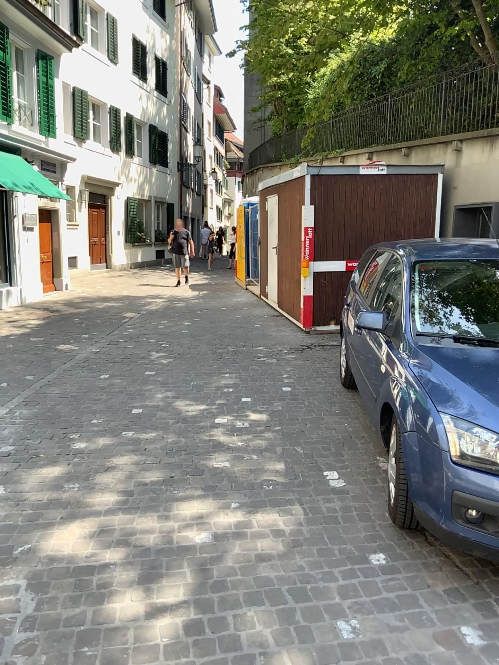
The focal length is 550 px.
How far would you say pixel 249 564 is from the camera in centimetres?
258

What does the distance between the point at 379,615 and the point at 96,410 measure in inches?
128

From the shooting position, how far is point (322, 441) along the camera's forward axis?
4.09 m

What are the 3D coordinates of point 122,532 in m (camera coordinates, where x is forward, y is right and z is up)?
(2.85, -0.66, -1.04)

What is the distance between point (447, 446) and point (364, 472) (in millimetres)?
1268

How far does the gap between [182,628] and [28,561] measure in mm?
906

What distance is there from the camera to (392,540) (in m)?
2.77

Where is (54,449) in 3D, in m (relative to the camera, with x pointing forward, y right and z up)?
(3.99, -1.41, -0.86)

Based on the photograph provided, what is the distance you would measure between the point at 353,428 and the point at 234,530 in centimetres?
175

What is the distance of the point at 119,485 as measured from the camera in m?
3.39

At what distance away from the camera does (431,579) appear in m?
2.47

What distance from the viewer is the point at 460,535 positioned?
2350mm

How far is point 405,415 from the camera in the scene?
2.55 metres

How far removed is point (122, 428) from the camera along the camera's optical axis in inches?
174

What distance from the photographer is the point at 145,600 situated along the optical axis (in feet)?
7.65

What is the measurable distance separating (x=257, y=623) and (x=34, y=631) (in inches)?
34.5

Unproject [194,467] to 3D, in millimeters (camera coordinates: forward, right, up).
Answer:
(3658, -368, -906)
